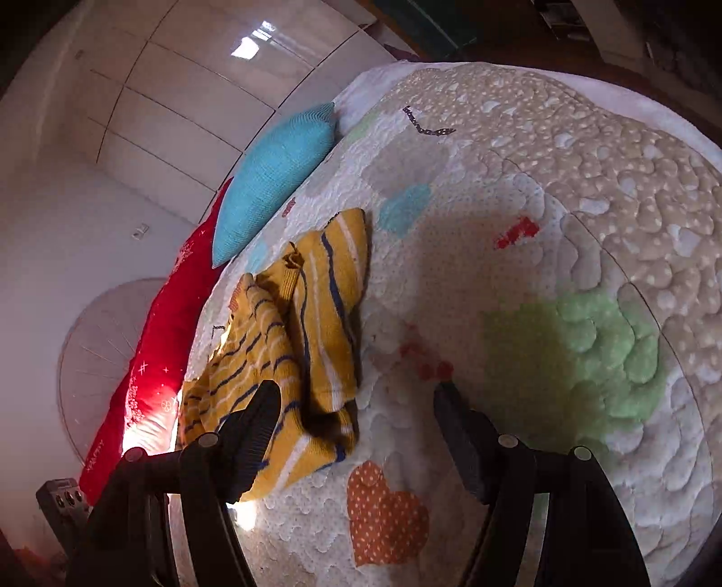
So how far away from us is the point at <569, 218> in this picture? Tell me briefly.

Looks like 9.9 cm.

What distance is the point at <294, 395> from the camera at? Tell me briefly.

Close to 15.2 cm.

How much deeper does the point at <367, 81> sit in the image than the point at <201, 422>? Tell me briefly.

by 43.7 cm

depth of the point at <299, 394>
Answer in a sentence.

It's 15.5 cm away.

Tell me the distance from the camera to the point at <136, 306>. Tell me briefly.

Looks like 140.9 cm.

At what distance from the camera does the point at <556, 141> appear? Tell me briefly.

About 11.3 cm from the camera.

